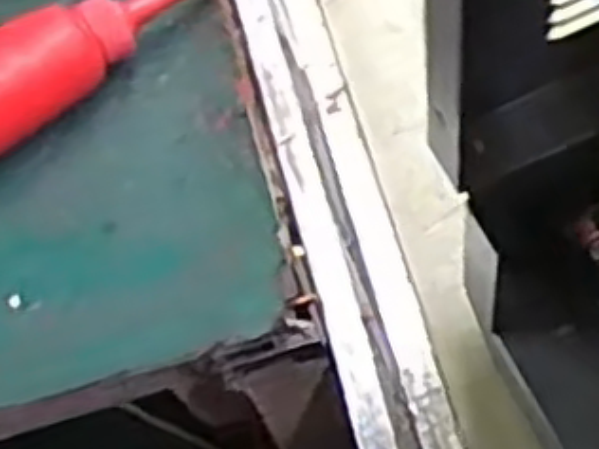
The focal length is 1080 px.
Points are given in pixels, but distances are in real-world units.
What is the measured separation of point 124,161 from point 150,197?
2.4 centimetres

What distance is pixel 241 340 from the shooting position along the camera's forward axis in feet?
1.469

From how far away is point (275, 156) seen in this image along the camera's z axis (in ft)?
1.685

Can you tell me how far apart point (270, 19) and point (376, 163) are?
0.349 feet

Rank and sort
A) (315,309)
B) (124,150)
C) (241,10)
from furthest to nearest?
(241,10), (124,150), (315,309)

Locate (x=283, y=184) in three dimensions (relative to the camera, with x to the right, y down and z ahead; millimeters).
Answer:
(-7, -19, 509)

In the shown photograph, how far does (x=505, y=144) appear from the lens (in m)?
0.382

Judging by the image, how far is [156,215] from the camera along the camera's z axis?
1.592ft

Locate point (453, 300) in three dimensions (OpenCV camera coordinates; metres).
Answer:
(0.067, 0.033, 0.473)

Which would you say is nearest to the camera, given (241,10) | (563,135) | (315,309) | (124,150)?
(563,135)

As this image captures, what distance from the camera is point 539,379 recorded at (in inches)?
16.87

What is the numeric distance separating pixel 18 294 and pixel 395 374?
0.528 ft

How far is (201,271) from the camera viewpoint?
466mm

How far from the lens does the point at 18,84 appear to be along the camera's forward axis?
47.4 centimetres

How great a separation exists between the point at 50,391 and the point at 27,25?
15.8 cm

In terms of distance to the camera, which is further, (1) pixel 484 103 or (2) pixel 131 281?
(2) pixel 131 281

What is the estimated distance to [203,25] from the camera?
0.524m

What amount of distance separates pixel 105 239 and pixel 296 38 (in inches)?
5.65

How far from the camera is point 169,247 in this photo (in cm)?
47.5

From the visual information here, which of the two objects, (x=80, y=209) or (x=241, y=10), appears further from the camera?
(x=241, y=10)

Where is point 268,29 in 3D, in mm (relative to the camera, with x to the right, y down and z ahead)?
(-16, -100, 555)

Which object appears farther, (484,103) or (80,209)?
(80,209)

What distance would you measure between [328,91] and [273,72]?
29mm
